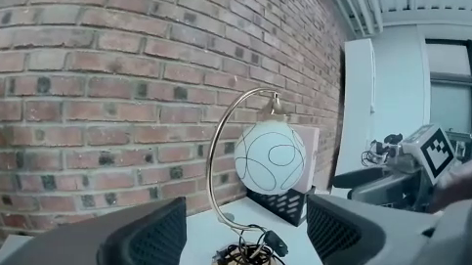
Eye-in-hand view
1. the globe seen at (269, 153), width
Measure in cm.
11.4 cm
